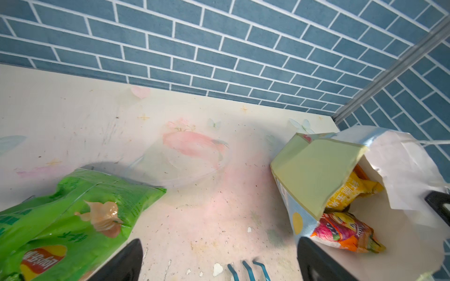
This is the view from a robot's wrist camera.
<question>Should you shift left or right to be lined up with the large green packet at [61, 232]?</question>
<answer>left</answer>
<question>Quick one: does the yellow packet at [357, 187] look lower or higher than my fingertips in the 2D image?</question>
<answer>higher</answer>
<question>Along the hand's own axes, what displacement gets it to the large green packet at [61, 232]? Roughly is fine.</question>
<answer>18 centimeters left, 7 centimeters down, 6 centimeters forward</answer>
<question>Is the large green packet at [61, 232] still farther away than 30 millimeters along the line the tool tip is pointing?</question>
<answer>yes</answer>
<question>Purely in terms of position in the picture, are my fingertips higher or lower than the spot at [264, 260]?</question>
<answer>higher</answer>
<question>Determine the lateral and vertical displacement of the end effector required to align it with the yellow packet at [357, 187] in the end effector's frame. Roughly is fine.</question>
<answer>29 centimeters right, 12 centimeters down</answer>
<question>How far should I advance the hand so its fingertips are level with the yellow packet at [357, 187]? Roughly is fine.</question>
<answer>20 centimeters</answer>
